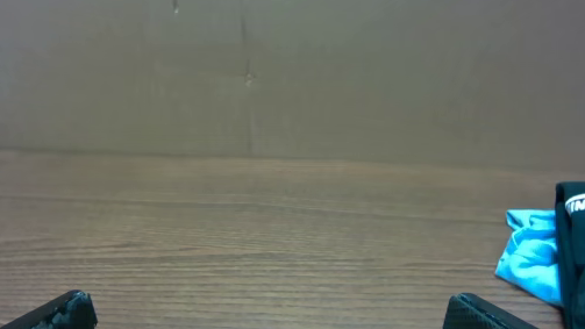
Input: Which one is deeper in the image, the spot at pixel x=546, y=248 or the spot at pixel x=264, y=194?
Output: The spot at pixel x=264, y=194 is further away.
Input: What's the camera's distance to the spot at pixel x=226, y=158? No need to be exact.
Output: 64 centimeters, roughly.
Input: How far is the spot at pixel x=435, y=58 from me, looking through this camera? No need to be exact.
Output: It's 56 centimeters away.
Input: How far is the spot at pixel x=200, y=11 from me, looking through this camera? No need to be exact.
Output: 55 centimeters from the camera.
Input: Determine whether the spot at pixel x=272, y=49 is located at a distance greater than 40 centimeters from the camera.
Output: Yes
